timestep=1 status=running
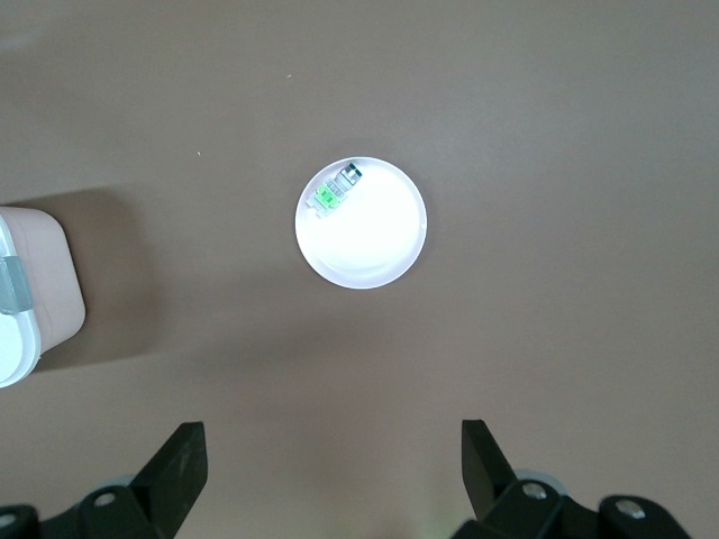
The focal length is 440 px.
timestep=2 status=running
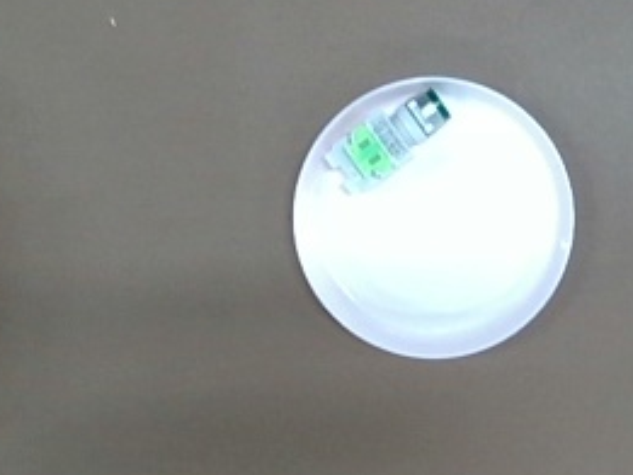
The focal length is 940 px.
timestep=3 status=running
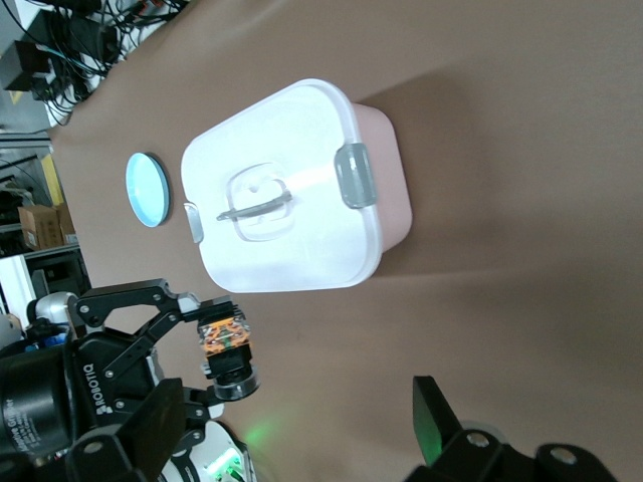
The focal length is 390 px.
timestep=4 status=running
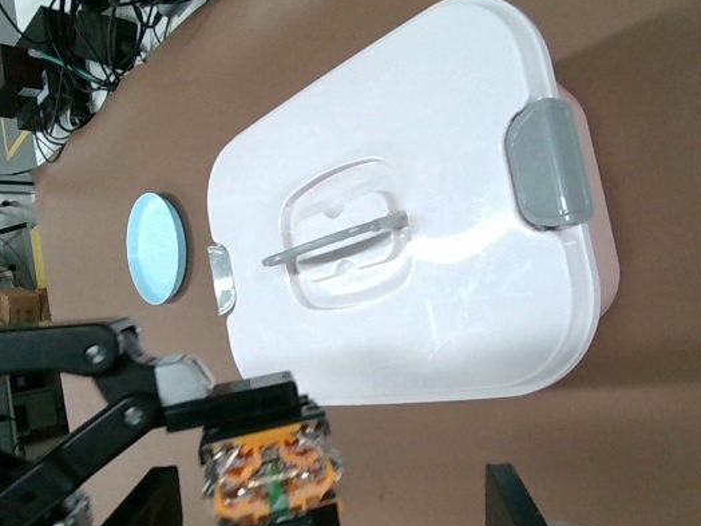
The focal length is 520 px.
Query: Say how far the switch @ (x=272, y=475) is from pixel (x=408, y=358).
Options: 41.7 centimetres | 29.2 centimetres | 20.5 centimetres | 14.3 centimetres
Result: 20.5 centimetres
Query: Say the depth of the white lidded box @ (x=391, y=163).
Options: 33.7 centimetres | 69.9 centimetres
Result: 33.7 centimetres
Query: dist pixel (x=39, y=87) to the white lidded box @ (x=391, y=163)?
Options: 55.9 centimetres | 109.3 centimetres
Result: 109.3 centimetres
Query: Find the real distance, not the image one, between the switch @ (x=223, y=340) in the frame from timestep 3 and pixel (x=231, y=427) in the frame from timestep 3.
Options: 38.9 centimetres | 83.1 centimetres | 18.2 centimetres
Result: 83.1 centimetres
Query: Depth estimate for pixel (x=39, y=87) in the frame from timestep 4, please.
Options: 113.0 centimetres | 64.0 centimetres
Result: 113.0 centimetres
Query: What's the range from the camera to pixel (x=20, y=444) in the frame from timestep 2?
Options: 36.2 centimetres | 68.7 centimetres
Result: 68.7 centimetres
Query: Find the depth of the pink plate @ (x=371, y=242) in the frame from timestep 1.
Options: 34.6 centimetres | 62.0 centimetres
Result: 62.0 centimetres
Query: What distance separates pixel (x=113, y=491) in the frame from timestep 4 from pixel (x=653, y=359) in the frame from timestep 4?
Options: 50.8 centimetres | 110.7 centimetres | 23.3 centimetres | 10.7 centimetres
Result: 110.7 centimetres
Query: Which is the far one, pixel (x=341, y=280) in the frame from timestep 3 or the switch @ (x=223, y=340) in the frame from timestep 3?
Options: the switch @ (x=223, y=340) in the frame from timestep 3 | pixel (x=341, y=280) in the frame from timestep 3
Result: pixel (x=341, y=280) in the frame from timestep 3
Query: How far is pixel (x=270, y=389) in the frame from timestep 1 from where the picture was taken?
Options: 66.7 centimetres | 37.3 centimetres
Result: 66.7 centimetres
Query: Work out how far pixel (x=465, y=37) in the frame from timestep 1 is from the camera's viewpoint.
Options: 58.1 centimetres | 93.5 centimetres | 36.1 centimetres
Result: 58.1 centimetres
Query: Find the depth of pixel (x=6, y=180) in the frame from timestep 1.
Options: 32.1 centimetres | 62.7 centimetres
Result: 62.7 centimetres
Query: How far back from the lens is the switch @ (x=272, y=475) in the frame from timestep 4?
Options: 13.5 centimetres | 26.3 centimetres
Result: 13.5 centimetres
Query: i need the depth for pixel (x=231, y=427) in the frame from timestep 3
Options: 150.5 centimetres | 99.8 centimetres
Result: 99.8 centimetres
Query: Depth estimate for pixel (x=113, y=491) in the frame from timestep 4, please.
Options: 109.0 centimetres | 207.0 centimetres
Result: 109.0 centimetres
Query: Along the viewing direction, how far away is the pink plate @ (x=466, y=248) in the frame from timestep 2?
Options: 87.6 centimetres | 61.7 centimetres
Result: 61.7 centimetres
